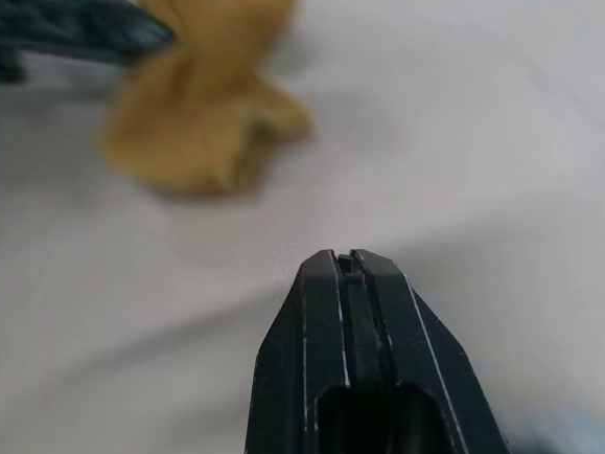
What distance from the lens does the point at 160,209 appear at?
168 millimetres

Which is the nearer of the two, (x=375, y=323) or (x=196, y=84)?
(x=375, y=323)

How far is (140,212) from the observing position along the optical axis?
166 mm

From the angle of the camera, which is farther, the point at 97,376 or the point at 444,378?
the point at 97,376

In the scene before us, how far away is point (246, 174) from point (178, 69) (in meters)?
0.05

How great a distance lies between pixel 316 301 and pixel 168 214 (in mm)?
114

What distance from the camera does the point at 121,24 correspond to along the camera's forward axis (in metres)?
0.16

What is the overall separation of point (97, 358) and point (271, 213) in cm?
8.2

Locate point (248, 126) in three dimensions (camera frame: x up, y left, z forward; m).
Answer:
(0.040, 0.022, 0.164)

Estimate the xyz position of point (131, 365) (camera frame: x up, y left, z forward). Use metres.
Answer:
(-0.044, 0.054, 0.129)

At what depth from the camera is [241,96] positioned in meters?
0.18

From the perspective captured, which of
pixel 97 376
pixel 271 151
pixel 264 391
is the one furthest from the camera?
pixel 271 151

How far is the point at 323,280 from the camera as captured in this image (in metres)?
0.07

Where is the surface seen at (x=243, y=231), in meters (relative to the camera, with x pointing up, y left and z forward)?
(-0.002, 0.023, 0.165)

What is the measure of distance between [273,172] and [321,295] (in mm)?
122

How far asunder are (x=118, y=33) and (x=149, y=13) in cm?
1.8

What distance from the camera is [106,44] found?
0.517ft

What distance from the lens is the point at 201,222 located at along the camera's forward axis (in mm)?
166

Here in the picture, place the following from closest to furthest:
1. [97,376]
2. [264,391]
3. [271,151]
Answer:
[264,391], [97,376], [271,151]

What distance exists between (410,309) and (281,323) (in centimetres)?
2.2

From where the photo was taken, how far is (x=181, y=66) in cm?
16.6

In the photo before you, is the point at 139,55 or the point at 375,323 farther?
the point at 139,55

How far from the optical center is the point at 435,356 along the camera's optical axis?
0.201 feet
